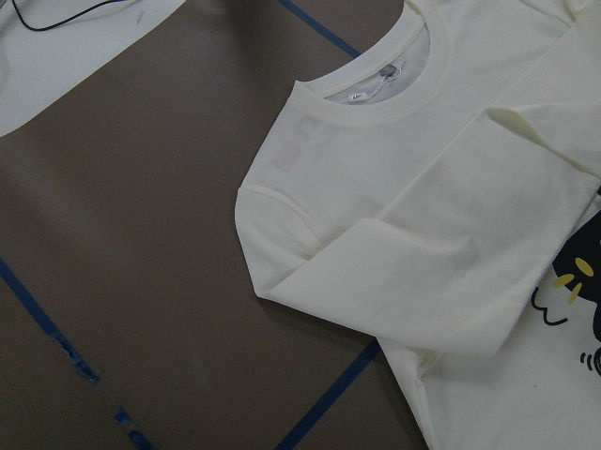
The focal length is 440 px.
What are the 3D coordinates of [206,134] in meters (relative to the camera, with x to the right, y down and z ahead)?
(-0.095, -0.093, 0.436)

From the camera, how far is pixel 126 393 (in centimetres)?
35.3

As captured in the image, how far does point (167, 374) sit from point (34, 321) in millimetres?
128

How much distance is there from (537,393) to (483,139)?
9.15 inches

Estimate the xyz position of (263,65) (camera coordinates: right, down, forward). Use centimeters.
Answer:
(-4.0, -17.3, 46.4)

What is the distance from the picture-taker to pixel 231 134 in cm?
43.6

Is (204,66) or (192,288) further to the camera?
(204,66)

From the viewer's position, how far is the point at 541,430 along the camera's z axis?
335mm

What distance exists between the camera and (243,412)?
0.346 m

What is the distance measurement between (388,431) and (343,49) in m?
0.376

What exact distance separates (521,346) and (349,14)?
381 mm

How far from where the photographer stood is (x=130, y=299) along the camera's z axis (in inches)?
14.95

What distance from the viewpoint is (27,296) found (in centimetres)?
38.3

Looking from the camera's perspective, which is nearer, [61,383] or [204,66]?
[61,383]

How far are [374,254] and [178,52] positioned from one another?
30.3 cm

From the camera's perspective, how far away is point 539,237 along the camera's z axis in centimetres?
38.6

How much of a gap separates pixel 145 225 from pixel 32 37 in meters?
0.422

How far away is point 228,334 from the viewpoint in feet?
1.205

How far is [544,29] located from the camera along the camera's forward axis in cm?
47.2

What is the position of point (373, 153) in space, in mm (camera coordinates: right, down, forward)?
(70, -72, 424)

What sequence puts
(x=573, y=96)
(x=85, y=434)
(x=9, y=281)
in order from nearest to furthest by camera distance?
(x=85, y=434) → (x=9, y=281) → (x=573, y=96)

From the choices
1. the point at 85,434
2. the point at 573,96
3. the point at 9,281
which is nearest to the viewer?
the point at 85,434

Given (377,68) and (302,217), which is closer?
(302,217)
